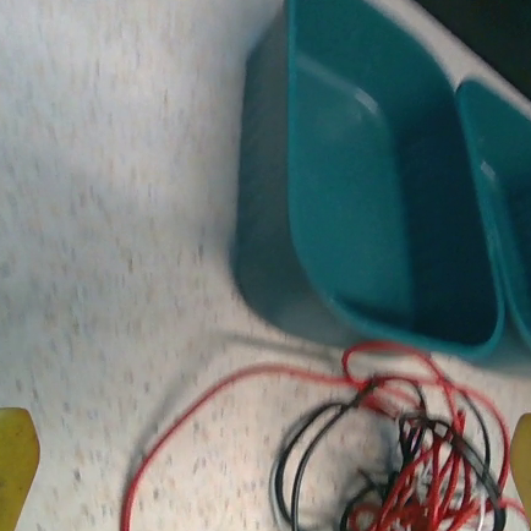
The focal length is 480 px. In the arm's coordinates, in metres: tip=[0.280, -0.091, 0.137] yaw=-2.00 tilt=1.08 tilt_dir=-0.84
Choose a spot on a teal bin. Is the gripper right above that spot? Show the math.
Teal bin: pixel (361, 239)
Where the gripper would land: (80, 468)
Error right in the image ≈ 0.161 m
Error up in the image ≈ 0.153 m
Image right, in the arm's axes = (cos(yaw), sin(yaw)) = (cos(-2.00), sin(-2.00)) = (-0.416, -0.909)
Image up, in the arm's axes = (-sin(yaw), cos(yaw)) = (0.909, -0.416)
Move = error right × image right + error up × image up = 0.161 × (-0.416, -0.909) + 0.153 × (0.909, -0.416) = (0.072, -0.210) m
Target = tip + move = (0.280, -0.091) + (0.072, -0.210) = (0.352, -0.301) m
Length of the move = √(0.072² + (-0.210)²) = 0.222 m
Lined up (within 0.02 m)? 0.222 ≥ 0.02, so no
